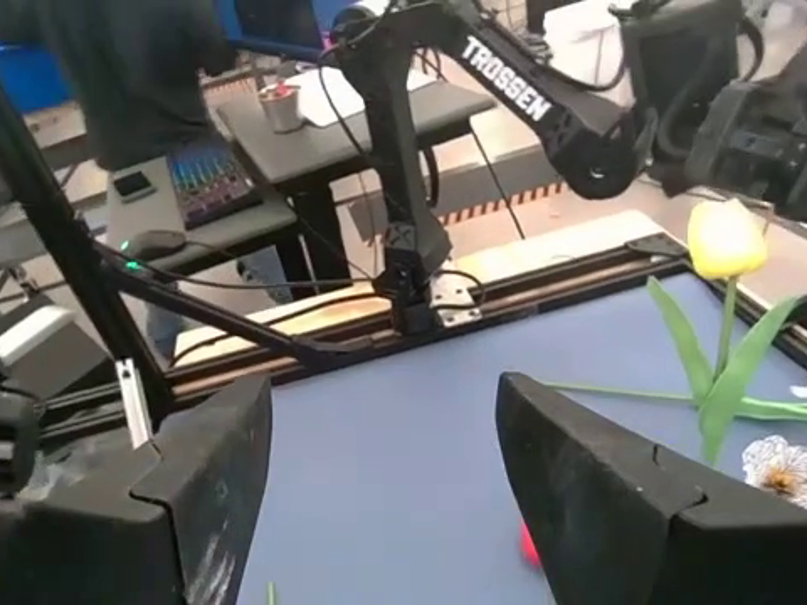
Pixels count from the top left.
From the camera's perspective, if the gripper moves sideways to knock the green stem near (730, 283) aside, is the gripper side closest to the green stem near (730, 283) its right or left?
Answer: right
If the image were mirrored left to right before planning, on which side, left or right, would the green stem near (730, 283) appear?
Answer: left
